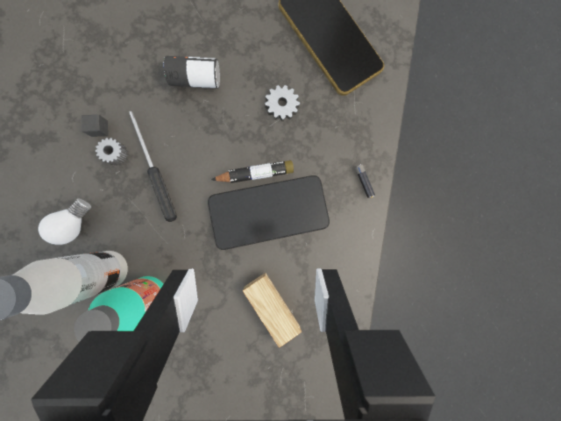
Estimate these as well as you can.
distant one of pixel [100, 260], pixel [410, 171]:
Pixel [410, 171].
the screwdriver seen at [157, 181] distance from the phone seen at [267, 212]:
0.139 m.
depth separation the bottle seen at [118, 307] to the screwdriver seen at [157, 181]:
0.081 m.
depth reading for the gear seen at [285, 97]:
0.344 m.
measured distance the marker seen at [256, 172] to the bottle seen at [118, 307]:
0.199 m.
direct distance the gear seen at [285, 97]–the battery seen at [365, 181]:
0.150 m.
